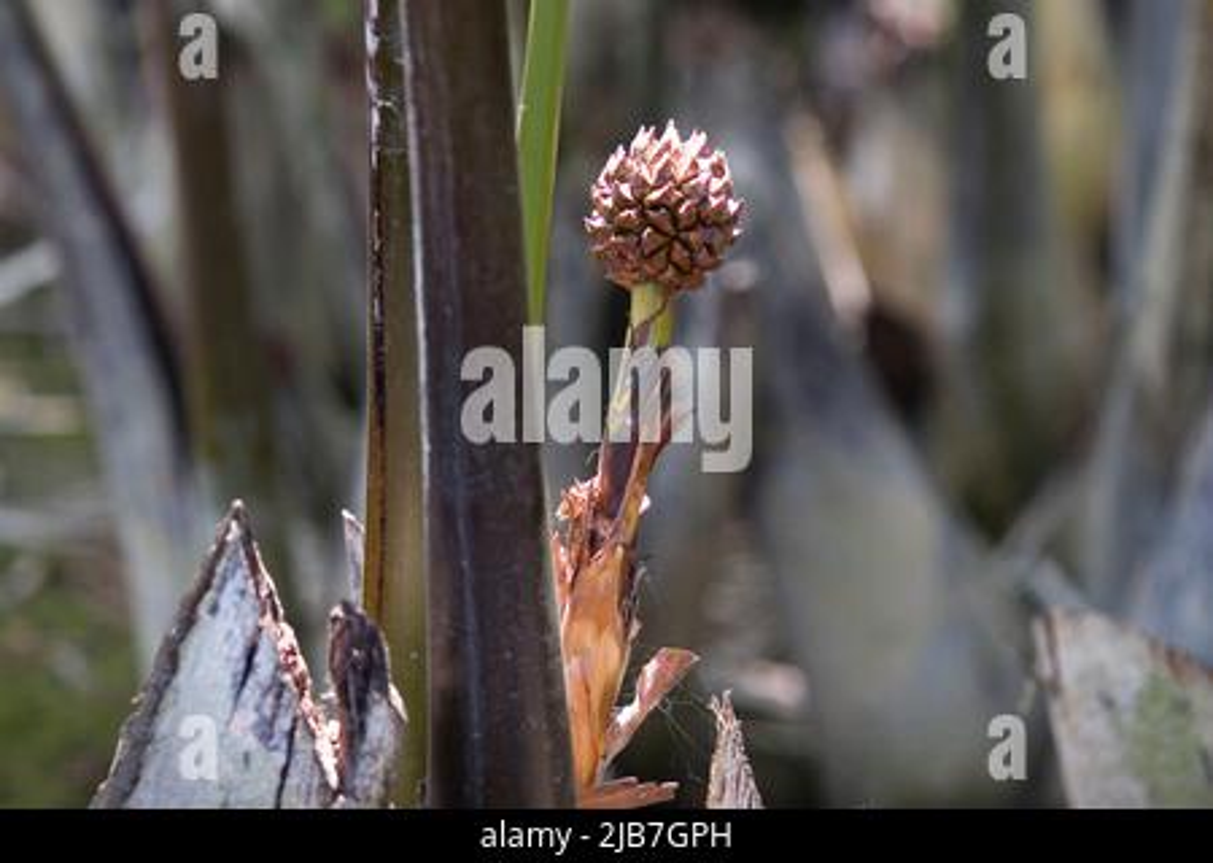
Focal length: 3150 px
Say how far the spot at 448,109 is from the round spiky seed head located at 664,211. 0.16 metres.
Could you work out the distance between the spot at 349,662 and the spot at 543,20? 0.41 metres.
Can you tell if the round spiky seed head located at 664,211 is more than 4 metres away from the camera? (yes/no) No.
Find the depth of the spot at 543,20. 1.92 metres.
